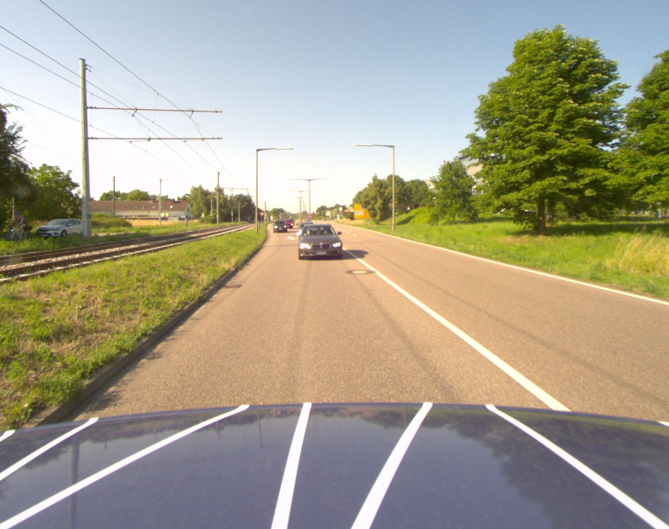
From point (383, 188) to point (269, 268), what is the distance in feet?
191

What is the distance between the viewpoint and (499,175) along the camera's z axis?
1810 centimetres

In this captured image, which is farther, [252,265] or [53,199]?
[53,199]

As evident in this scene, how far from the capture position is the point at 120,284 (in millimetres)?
6690

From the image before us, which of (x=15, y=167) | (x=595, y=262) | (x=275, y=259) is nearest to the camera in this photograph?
(x=595, y=262)

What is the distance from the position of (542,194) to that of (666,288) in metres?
9.69

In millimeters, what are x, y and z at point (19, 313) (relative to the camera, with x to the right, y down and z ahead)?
(-4088, 642, 4408)

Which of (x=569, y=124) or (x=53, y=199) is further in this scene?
(x=53, y=199)

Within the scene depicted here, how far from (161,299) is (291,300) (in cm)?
259

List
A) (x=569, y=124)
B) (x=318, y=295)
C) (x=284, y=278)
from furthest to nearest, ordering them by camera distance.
(x=569, y=124), (x=284, y=278), (x=318, y=295)

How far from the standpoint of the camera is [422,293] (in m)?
8.38

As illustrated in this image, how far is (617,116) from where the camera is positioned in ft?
55.2

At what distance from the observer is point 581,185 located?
17.0 metres

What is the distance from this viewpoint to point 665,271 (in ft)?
30.5

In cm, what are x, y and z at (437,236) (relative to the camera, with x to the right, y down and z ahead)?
(729, -208, 2620)

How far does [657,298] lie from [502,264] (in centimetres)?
564

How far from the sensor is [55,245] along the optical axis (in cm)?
1586

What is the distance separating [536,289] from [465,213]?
4430 cm

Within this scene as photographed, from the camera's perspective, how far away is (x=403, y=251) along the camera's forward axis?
17.7 meters

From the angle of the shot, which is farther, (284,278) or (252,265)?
(252,265)

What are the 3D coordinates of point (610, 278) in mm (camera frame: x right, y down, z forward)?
(6844, 297, 9567)

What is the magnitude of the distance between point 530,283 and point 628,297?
73.6 inches

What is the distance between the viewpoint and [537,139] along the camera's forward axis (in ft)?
54.8
